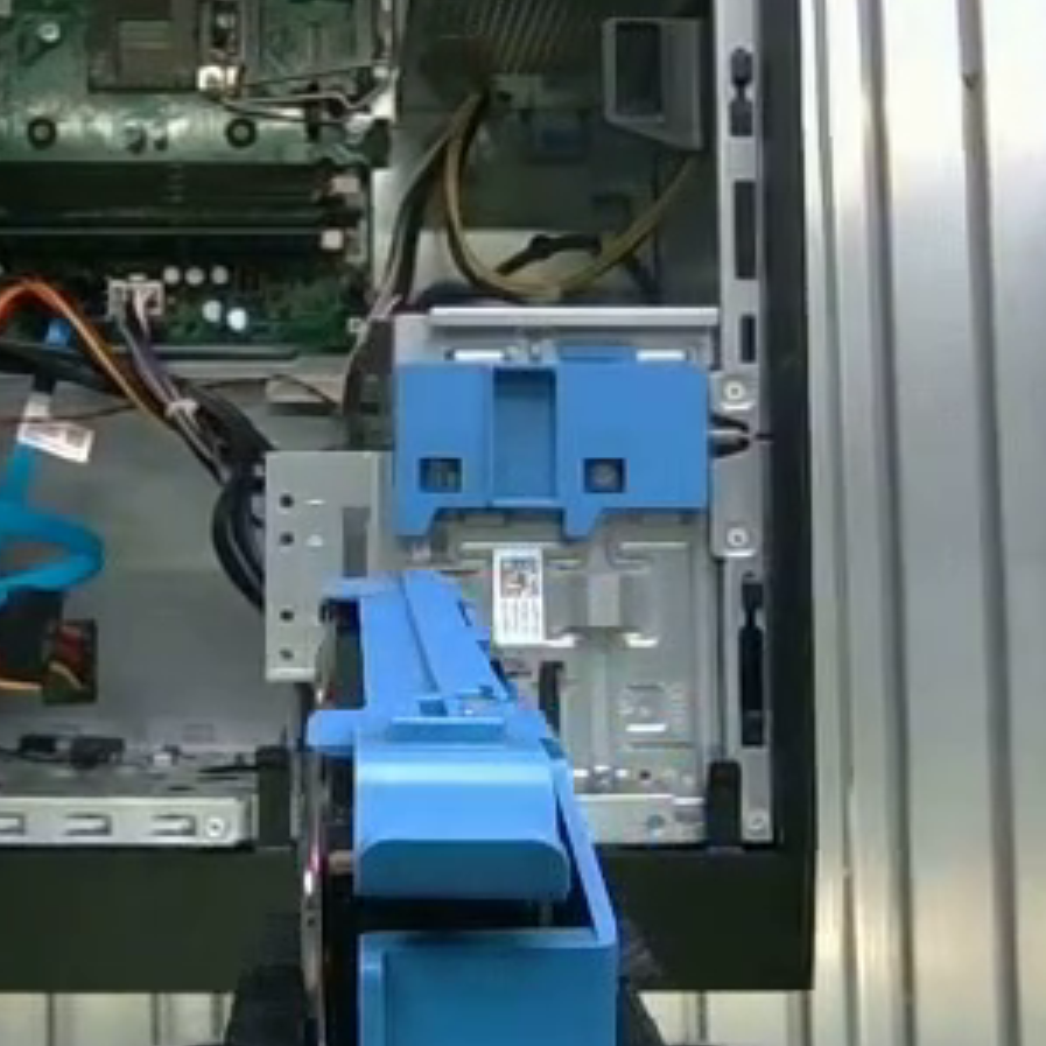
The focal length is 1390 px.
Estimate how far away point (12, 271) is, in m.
0.50
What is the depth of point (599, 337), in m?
0.37
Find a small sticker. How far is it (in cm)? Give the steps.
Location: (516, 571)
Endpoints: (521, 547), (521, 645)
Span in pixels = 645 − 547 = 98 px
Actual span ≈ 2.6 cm
Distance = focal length × actual span / span in pixels = 1390 × 2.6 / 98 = 36.9 cm
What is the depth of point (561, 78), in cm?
49.6
